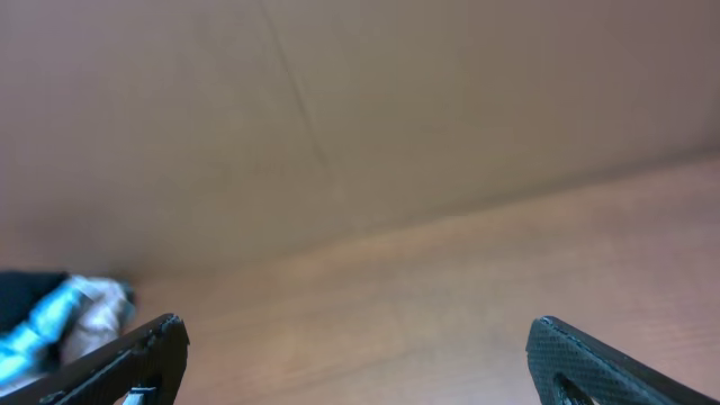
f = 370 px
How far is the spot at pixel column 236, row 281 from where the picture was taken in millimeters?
approximately 702 millimetres
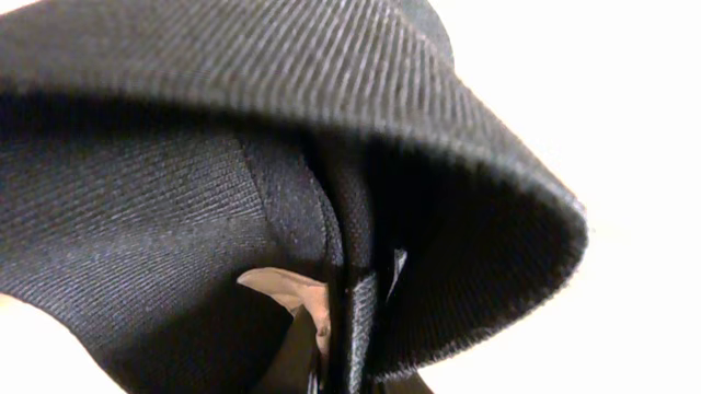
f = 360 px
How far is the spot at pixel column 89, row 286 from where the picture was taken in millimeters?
approximately 115 millimetres
